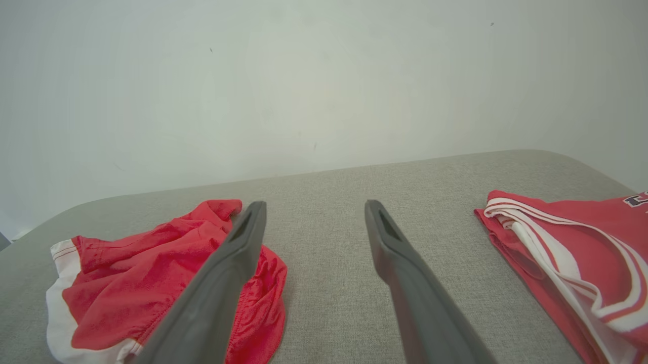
I want to know how far the jersey seen at 571,258 is from the camera. Reply in plain English.
The depth of the jersey seen at 571,258 is 17.7 centimetres.
What's nearer the camera in this picture, the garment seen at 151,273 or point 219,287? Reply in plain English.
Of the garment seen at 151,273 and point 219,287, the one in front from the camera's view is point 219,287.
In three-dimensional space, how far apart are point 219,287 and the jersey seen at 571,258? Reply in plain English.
The segment joining point 219,287 and the jersey seen at 571,258 has a length of 24.4 centimetres.
Depth check: is point 318,206 in front of point 215,125 from the camera's point of view? Reply YES or NO.
YES
Camera-to-point 538,333 range? Reply in plain English.
The distance between the lens and point 538,333 is 16.1 centimetres.
If you measured from the camera, how much farther would point 275,140 be than point 538,309? Reply in plain English.
Point 275,140 sits deeper in the scene than point 538,309, by 41.4 centimetres.
What's the depth to point 589,323? Reply in plain English.
Point 589,323 sits 14.2 centimetres from the camera.
